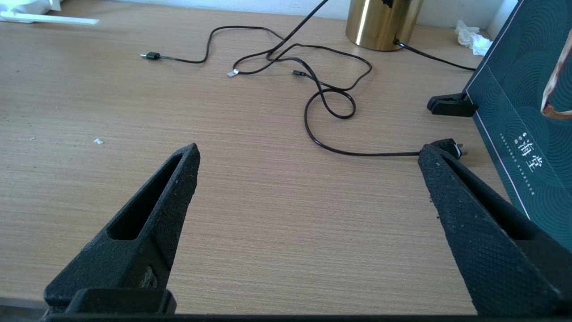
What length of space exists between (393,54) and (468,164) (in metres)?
0.246

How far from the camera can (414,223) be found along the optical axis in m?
0.303

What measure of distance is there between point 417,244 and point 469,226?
22.3 cm

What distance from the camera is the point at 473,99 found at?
414 millimetres

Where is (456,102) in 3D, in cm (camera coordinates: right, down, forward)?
(23.8, -8.5, 40.2)

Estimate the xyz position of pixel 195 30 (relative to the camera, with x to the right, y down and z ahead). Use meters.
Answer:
(-0.173, -0.247, 0.529)

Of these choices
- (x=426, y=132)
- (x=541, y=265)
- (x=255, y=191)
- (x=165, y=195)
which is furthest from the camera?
(x=426, y=132)

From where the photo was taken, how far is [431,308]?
9.88 inches

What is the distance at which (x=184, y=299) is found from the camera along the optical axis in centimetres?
24.5

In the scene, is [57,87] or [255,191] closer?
[255,191]

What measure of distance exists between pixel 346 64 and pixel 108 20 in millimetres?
460

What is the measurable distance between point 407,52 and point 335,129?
25.2 centimetres

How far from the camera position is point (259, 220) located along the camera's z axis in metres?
0.296

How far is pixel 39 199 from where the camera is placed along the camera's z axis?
30.0 cm

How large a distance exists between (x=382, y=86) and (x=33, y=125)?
1.605ft

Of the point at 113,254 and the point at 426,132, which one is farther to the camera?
the point at 426,132

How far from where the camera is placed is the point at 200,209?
301 mm

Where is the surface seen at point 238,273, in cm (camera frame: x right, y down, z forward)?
(-4.6, 10.1, 26.3)

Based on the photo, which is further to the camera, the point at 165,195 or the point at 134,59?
the point at 134,59

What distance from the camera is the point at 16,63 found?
1.463ft

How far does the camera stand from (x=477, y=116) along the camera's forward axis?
1.317ft

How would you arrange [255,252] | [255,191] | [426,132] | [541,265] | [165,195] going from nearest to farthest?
1. [541,265]
2. [165,195]
3. [255,252]
4. [255,191]
5. [426,132]

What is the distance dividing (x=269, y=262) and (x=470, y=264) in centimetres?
20.7
